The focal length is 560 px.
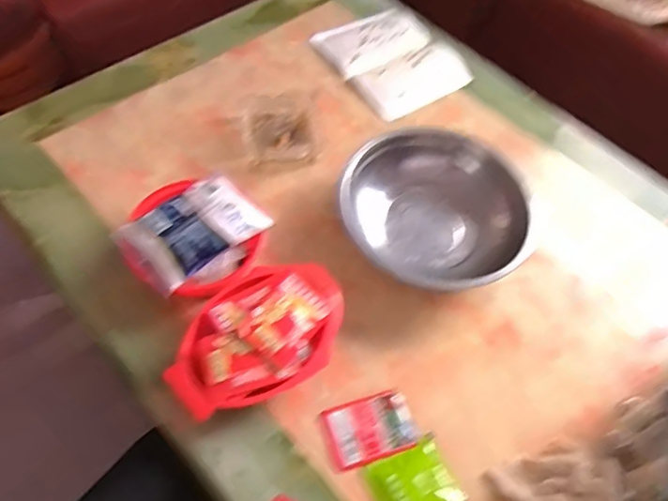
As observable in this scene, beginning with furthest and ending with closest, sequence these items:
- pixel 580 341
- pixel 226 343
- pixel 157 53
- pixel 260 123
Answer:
pixel 157 53 > pixel 260 123 > pixel 580 341 > pixel 226 343

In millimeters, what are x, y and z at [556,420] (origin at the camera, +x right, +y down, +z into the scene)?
(263, 201, 664)

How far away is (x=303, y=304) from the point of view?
2.207ft

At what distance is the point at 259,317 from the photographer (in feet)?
2.12

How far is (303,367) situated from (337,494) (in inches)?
5.52

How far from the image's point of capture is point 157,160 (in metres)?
0.85

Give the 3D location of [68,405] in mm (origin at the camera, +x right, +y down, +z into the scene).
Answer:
(-812, 476, 1726)

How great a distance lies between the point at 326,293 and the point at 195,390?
0.629 feet

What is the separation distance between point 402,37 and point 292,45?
0.20m

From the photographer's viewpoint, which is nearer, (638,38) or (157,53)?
(157,53)

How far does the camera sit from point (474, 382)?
0.70m

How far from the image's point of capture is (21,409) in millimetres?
1683

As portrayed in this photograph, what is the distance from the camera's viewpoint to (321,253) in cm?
79.1

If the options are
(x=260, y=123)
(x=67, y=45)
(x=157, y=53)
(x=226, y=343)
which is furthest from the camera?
(x=67, y=45)

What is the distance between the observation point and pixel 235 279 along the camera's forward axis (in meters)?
0.69

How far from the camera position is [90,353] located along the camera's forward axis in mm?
1734

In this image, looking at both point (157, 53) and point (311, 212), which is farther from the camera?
point (157, 53)

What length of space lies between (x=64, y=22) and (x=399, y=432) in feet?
3.74

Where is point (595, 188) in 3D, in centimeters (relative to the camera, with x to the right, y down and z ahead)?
(42.3, -10.1, 91.1)

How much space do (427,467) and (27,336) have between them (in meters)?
1.43

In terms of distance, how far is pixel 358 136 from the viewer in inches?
34.98

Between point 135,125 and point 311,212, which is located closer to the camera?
point 311,212

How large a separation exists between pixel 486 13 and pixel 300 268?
1.06m
